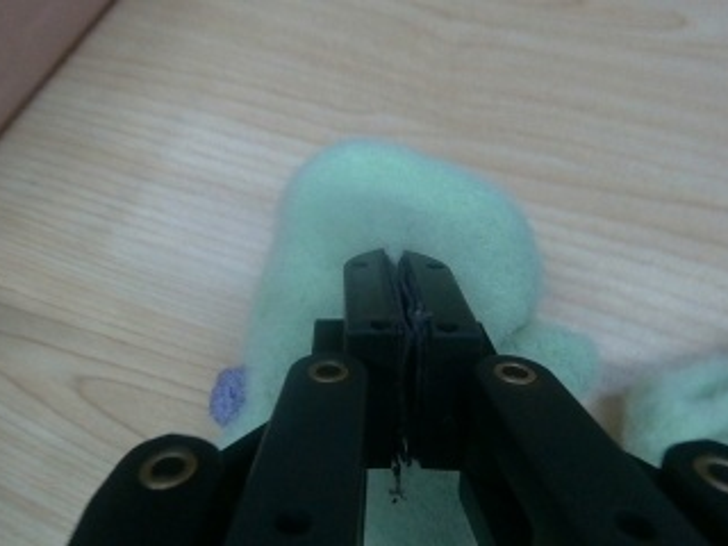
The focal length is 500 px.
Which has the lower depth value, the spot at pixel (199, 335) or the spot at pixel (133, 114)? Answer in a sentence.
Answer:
Looking at the spot at pixel (199, 335) and the spot at pixel (133, 114), what sits nearer the lens is the spot at pixel (199, 335).
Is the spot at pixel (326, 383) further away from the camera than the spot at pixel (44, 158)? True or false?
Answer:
false
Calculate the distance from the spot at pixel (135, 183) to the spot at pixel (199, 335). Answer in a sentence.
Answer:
The segment joining the spot at pixel (135, 183) and the spot at pixel (199, 335) has a length of 66 millimetres.
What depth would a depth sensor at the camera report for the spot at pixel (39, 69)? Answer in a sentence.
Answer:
The spot at pixel (39, 69) is at a depth of 192 millimetres.
